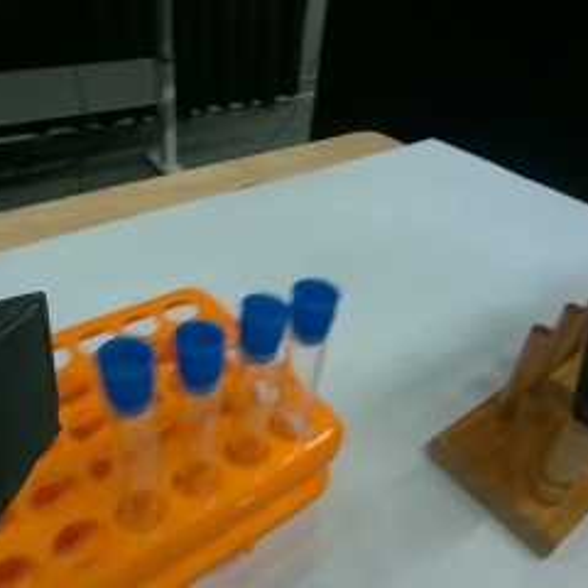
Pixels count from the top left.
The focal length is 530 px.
What size is the blue cap at (x=197, y=336) along its longest edge, in cm?
Answer: 2.1
Calculate the distance from the orange rack at (x=60, y=542) to the blue cap at (x=197, y=336). In cm, please.
Answer: 8.8
Looking at the blue cap at (x=197, y=336), how wide is it, in cm?
Answer: 1.3
Camera distance of the blue-capped tube at (x=312, y=307), in cm?
Answer: 17.3
distance from camera to the orange rack, in cm?
Answer: 17.7
